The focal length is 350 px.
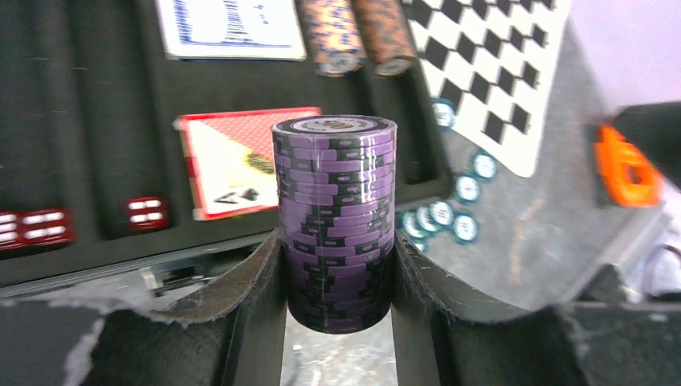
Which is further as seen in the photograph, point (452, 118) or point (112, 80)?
point (452, 118)

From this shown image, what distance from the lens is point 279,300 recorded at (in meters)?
0.114

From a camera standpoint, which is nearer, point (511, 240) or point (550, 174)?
point (511, 240)

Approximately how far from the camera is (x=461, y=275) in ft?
1.231

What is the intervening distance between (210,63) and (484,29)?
14.56 inches

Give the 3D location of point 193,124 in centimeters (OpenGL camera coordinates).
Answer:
(-9.3, 4.2, -21.0)

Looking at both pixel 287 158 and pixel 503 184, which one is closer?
pixel 287 158

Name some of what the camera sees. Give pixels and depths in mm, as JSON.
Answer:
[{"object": "brown chip rows", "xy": [387, 36], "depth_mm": 286}, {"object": "red deck", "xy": [241, 161], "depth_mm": 218}, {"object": "case", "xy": [104, 253], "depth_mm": 185}, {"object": "dice", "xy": [146, 211], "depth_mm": 203}]

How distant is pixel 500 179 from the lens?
16.62 inches

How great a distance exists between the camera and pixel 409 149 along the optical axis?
319 millimetres

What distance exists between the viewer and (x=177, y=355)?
5.0 centimetres

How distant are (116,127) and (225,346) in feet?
0.693

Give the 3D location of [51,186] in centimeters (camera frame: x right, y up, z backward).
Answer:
(-17.1, 0.4, -20.0)

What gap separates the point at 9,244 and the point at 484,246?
39.8 centimetres

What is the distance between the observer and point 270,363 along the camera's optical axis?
10.0 centimetres

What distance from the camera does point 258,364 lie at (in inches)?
3.44

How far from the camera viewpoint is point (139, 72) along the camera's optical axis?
0.230 metres
